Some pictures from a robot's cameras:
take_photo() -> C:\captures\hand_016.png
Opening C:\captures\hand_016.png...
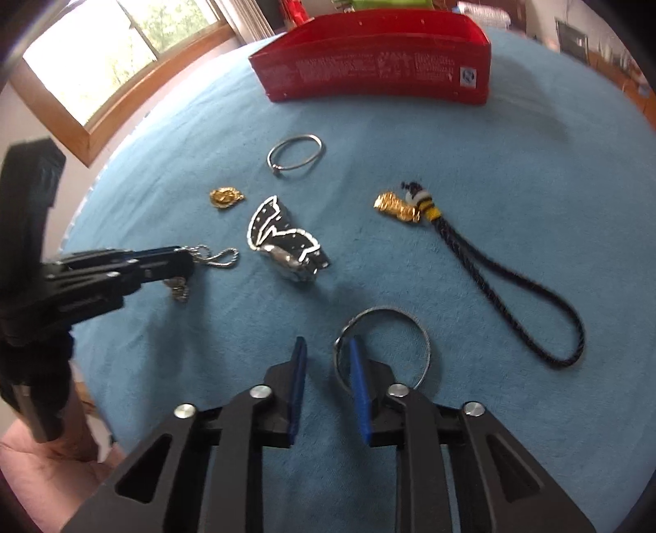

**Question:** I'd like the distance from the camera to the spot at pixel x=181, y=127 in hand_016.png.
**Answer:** That's 31.5 cm.

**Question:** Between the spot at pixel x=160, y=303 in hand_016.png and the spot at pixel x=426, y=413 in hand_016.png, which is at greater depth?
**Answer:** It would be the spot at pixel x=160, y=303 in hand_016.png.

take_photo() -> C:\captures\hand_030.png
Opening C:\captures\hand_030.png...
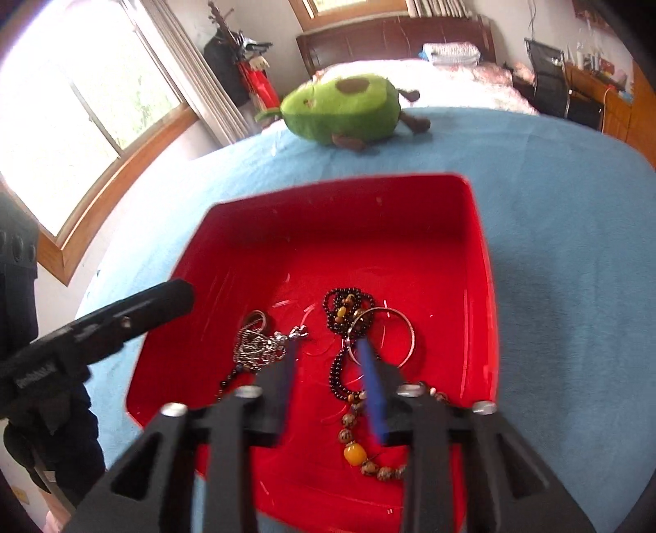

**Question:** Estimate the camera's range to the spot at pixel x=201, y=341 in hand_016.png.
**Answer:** It's 15.2 cm away.

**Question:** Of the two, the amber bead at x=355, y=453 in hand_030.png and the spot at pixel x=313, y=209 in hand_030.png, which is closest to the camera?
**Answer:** It's the amber bead at x=355, y=453 in hand_030.png.

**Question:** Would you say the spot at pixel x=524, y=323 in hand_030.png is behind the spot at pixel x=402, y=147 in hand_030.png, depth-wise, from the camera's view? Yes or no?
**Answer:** No

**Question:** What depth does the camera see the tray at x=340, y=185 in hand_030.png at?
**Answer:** Roughly 19.6 cm.

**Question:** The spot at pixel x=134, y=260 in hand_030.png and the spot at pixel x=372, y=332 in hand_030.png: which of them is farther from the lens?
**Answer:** That would be the spot at pixel x=134, y=260 in hand_030.png.

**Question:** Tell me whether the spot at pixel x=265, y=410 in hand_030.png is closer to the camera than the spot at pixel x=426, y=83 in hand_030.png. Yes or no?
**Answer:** Yes

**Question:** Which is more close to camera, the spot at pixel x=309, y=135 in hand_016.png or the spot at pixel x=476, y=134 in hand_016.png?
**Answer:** The closer one is the spot at pixel x=476, y=134 in hand_016.png.

